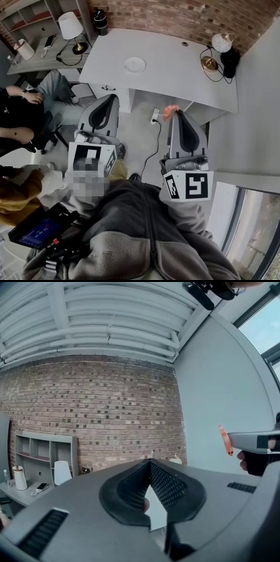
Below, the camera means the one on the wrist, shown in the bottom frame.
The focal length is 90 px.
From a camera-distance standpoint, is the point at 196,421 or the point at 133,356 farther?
the point at 133,356

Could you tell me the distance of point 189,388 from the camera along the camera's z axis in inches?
43.11

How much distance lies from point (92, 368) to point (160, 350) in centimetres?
97.8

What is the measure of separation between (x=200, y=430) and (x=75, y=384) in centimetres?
167.9

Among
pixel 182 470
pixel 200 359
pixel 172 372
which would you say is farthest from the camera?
pixel 172 372

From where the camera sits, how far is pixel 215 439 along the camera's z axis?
0.73 metres

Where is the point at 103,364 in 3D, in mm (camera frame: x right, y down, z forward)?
(-535, -807, 1074)

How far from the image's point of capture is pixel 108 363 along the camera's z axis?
3.593 ft

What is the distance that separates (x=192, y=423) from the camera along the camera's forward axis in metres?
1.06

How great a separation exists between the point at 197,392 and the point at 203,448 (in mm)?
711

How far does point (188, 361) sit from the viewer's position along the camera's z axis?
1.05m

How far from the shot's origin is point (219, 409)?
693 millimetres

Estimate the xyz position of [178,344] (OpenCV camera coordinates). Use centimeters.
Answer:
(50.7, -106.7, 89.0)

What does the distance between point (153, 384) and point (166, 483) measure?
128.6cm

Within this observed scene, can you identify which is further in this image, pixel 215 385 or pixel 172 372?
pixel 172 372

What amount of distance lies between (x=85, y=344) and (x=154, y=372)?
111.2 cm

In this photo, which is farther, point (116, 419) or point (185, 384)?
point (185, 384)

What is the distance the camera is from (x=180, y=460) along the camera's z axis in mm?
752

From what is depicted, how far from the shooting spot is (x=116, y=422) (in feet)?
3.24

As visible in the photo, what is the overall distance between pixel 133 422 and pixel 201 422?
0.83 metres

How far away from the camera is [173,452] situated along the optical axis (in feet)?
3.53

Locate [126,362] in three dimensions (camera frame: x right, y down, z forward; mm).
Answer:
(-226, -898, 1166)

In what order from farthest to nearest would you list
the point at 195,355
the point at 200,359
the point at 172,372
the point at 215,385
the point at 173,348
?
the point at 172,372, the point at 173,348, the point at 195,355, the point at 200,359, the point at 215,385
